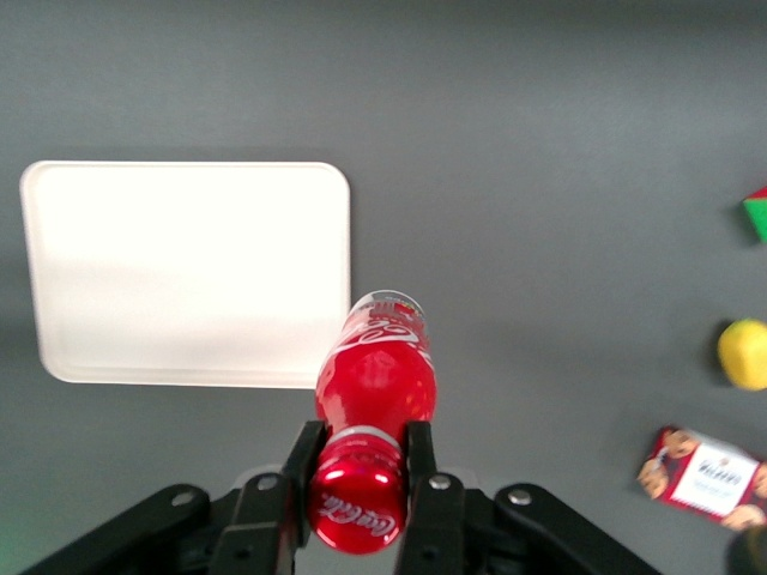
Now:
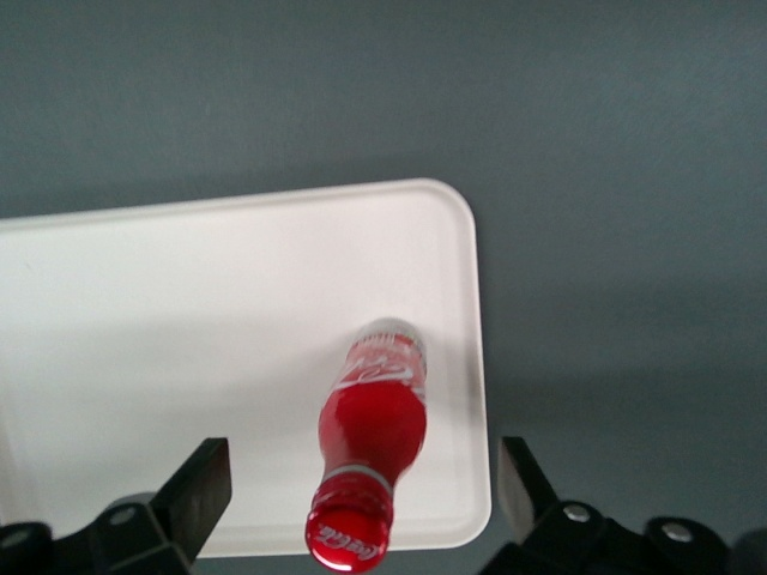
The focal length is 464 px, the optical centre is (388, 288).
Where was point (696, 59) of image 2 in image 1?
[461, 121]
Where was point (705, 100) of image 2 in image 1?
[465, 144]
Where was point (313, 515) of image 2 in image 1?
moved
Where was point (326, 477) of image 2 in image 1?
moved
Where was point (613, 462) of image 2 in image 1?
hidden
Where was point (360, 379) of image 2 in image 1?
moved
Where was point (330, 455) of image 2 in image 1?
moved
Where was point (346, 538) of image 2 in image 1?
moved
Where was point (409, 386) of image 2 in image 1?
moved
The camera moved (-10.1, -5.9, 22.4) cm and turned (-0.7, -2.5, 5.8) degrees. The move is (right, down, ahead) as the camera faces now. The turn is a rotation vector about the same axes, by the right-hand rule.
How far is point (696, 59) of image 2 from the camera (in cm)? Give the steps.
In image 1: (461, 121)
Lens distortion: small
Corrected for the turn = (461, 121) rotated by (0.7, 2.5, -5.8) degrees = (464, 106)
Disparity in x = 464 - 696 = -232 px
Pixels from centre = 464 - 388 = 76 px
Depth = (focal length * move right - pixels from centre * move ahead) / disparity = (464 * (-10.1) - 76 * 22.4) / (-232) = (-4686.4 - 1702.4) / (-232) = -6388.8 / (-232) = 27.5 cm
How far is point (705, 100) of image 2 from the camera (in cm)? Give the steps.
In image 1: (465, 144)
Lens distortion: small
Corrected for the turn = (465, 144) rotated by (0.7, 2.5, -5.8) degrees = (471, 128)
Disparity in x = 471 - 705 = -234 px
Pixels from centre = 471 - 388 = 83 px
Depth = (focal length * move right - pixels from centre * move ahead) / disparity = (464 * (-10.1) - 83 * 22.4) / (-234) = (-4686.4 - 1859.2) / (-234) = -6545.6 / (-234) = 28.0 cm
